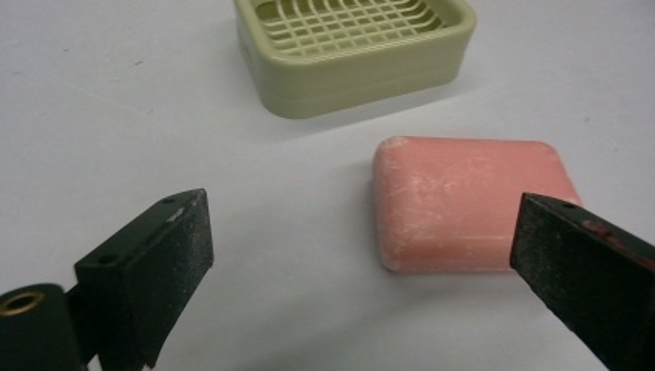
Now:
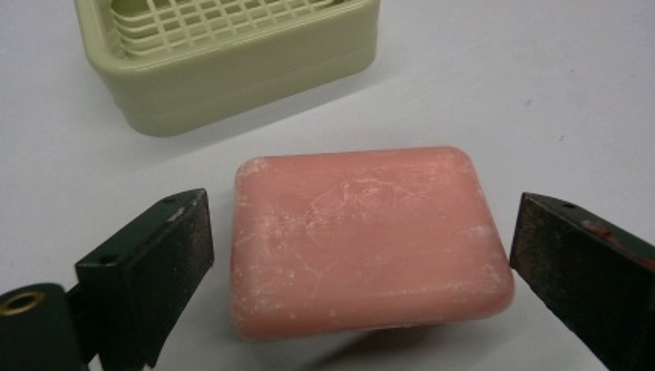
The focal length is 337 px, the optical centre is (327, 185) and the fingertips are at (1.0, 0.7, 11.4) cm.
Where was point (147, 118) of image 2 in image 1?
[288, 102]
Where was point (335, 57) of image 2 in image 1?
[432, 70]
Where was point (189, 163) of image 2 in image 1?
[319, 140]
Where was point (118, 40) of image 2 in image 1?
[268, 39]
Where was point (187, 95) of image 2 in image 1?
[324, 87]
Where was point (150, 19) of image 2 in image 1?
[283, 26]
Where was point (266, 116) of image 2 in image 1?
[375, 111]
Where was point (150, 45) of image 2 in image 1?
[287, 46]
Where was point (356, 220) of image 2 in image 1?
[479, 185]
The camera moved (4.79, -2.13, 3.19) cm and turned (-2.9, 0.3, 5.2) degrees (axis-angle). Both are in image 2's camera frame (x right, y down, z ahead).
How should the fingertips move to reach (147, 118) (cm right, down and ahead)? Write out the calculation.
Match in image 1: (288, 102)
Lens distortion: small
With the camera's turn undone = (288, 102) rotated by (2.9, -0.3, -5.2) degrees = (277, 88)
Shift in x = 277 - 147 = 130 px
Pixels from centre = 277 - 327 = -50 px
Depth = (focal length * move right - pixels from centre * move ahead) / shift = (337 * 4.79 - (-50) * 3.19) / 130 = (1614.23 - (-159.5)) / 130 = 1773.73 / 130 = 13.6 cm
Right of the camera = (x - centre x) * depth / focal length = (147 - 327) * 13.6 / 337 = -7.3 cm
Down from the camera = (y - centre y) * depth / focal length = (118 - 185) * 13.6 / 337 = -2.7 cm
From the fingertips = (right, down, depth) - fingertips = (-7.3, -2.7, 13.6) - (1.0, 0.7, 11.4) = (-8.3, -3.4, 2.2) cm
Between the fingers? no
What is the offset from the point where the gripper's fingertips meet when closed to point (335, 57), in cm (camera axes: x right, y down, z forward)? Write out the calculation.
Match in image 1: (432, 70)
Lens distortion: small
With the camera's turn undone = (432, 70) rotated by (2.9, -0.3, -5.2) degrees = (420, 42)
Shift in x = 420 - 335 = 85 px
Pixels from centre = 420 - 327 = 93 px
Depth = (focal length * move right - pixels from centre * move ahead) / shift = (337 * 4.79 - 93 * 3.19) / 85 = (1614.23 - 296.67) / 85 = 1317.56 / 85 = 15.5 cm
Right of the camera = (x - centre x) * depth / focal length = (335 - 327) * 15.5 / 337 = 0.4 cm
Down from the camera = (y - centre y) * depth / focal length = (57 - 185) * 15.5 / 337 = -5.9 cm
From the fingertips = (right, down, depth) - fingertips = (0.4, -5.9, 15.5) - (1.0, 0.7, 11.4) = (-0.6, -6.6, 4.1) cm
Between the fingers? no
